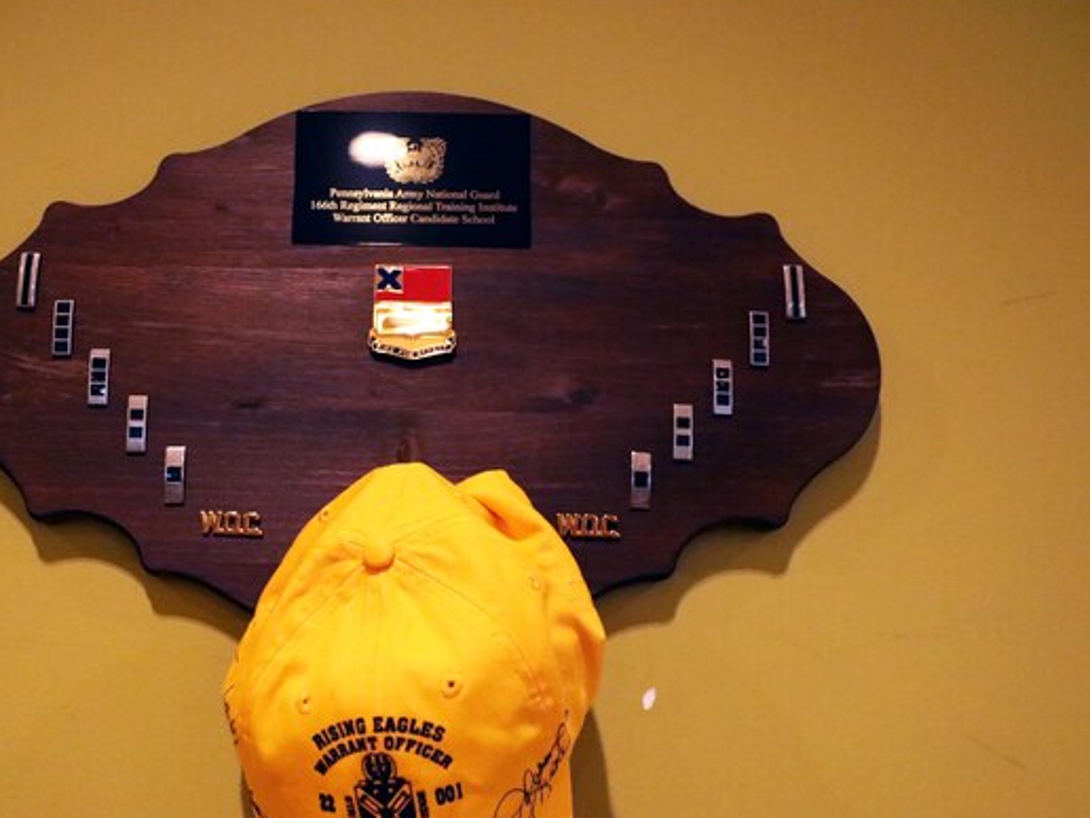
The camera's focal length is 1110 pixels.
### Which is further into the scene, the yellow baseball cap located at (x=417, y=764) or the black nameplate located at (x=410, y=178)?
the black nameplate

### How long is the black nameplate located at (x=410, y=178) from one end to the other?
5.0 inches

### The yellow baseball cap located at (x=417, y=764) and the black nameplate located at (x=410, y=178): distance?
12.8 inches

